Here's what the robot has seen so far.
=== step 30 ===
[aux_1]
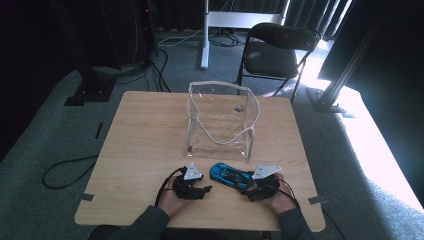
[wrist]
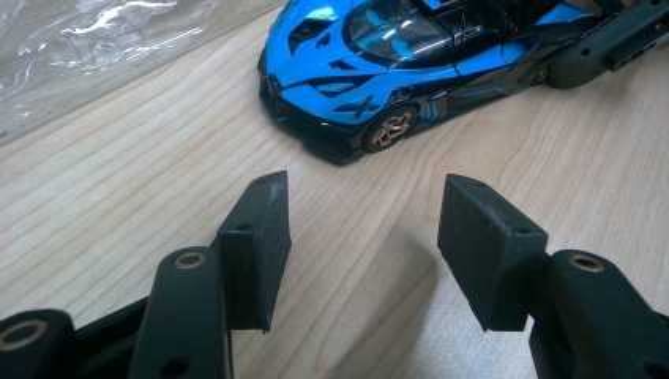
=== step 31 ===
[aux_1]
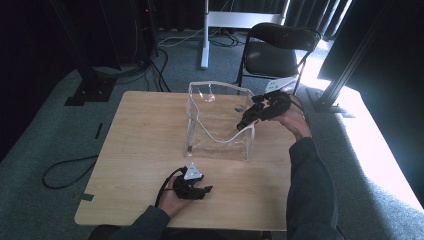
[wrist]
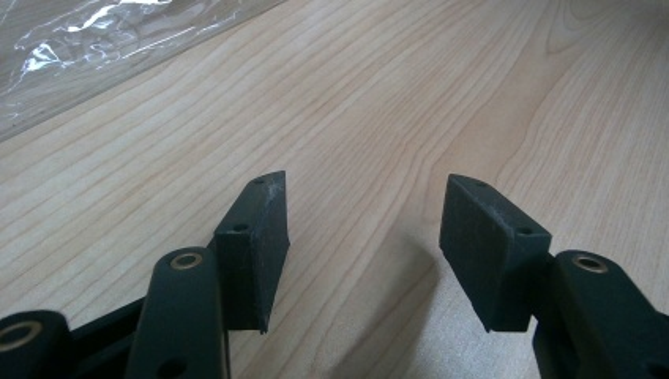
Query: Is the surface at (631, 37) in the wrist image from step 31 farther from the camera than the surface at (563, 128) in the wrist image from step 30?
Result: Yes.
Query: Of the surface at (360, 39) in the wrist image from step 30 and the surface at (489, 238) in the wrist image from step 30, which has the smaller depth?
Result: The surface at (489, 238) in the wrist image from step 30.
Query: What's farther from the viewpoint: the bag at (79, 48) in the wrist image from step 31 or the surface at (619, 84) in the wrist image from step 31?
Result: The surface at (619, 84) in the wrist image from step 31.
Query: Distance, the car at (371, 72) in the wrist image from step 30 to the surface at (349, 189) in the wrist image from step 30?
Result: 4.2 cm.
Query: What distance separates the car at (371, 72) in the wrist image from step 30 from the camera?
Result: 12.0 cm.
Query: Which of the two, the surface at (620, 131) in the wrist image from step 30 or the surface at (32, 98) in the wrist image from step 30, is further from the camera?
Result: The surface at (620, 131) in the wrist image from step 30.
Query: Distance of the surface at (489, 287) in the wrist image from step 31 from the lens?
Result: 7.2 cm.
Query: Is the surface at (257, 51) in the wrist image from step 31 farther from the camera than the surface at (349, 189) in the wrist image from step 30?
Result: Yes.
